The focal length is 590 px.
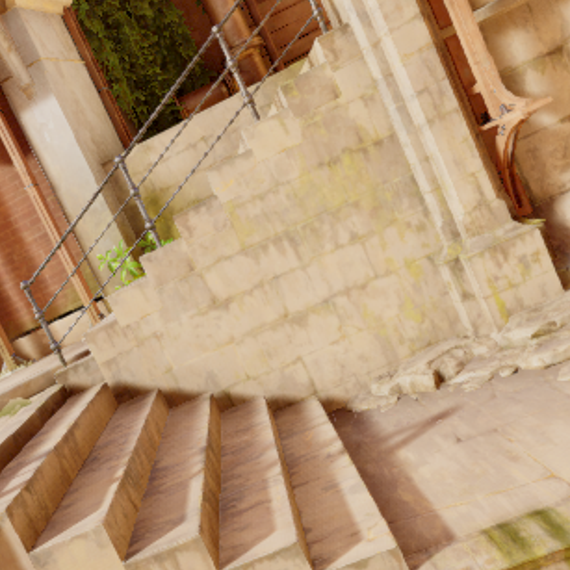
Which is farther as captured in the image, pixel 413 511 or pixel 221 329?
pixel 221 329

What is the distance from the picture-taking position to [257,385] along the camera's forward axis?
19.8 ft

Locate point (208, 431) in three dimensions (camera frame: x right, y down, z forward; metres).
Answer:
(-0.65, 1.22, 4.80)

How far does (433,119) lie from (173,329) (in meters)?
3.04

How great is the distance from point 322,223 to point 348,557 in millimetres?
3382

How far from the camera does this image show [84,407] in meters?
4.95

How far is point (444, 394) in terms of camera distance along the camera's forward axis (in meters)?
5.50

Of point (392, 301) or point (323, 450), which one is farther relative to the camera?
point (392, 301)

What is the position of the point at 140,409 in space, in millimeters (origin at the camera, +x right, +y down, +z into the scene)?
(-1362, 1165, 5315)

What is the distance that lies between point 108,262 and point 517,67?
510 cm

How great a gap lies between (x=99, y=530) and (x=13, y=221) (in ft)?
20.9

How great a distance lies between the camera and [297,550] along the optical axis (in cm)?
319

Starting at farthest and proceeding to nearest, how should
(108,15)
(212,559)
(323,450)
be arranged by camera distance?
(108,15) > (323,450) > (212,559)

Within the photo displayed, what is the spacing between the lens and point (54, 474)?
379 centimetres

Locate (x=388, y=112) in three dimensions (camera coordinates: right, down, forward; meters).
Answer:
(0.88, -1.56, 5.89)

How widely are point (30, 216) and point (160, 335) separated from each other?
370 centimetres

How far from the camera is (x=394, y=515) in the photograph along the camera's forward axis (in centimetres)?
394

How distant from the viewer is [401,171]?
5995 millimetres

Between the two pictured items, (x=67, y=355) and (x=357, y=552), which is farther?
(x=67, y=355)

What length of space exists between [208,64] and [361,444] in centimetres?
737

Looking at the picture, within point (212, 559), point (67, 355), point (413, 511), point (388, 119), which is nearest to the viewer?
point (212, 559)

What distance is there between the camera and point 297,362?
239 inches

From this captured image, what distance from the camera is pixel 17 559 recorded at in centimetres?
303
